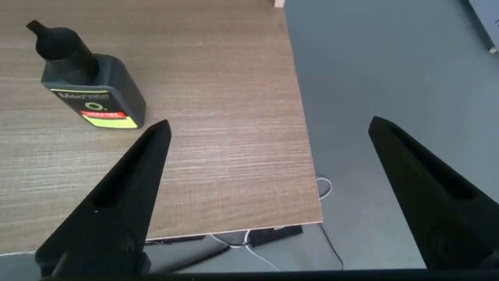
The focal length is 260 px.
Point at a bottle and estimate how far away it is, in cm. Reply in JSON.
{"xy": [87, 78], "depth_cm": 22.2}
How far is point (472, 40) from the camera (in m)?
1.47
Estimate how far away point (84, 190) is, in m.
0.29
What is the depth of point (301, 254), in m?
0.98
